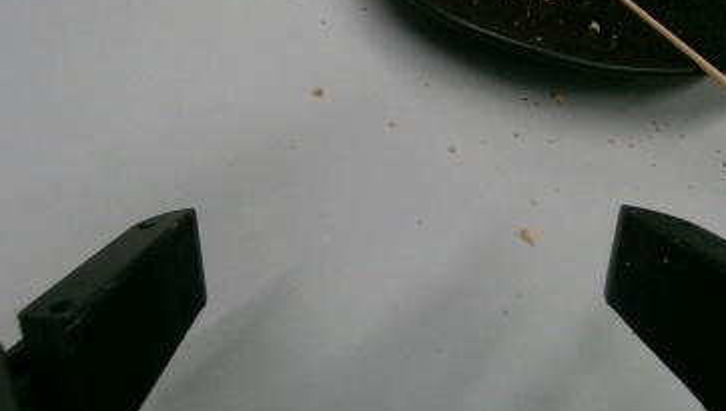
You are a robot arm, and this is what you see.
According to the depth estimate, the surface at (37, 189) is 5.3 inches from the camera.
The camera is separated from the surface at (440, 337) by 4.6 inches.
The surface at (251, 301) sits 4.7 inches from the camera.
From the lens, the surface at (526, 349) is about 4.6 inches away.
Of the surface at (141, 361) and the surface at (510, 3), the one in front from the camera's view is the surface at (141, 361).
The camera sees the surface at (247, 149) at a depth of 5.9 inches.
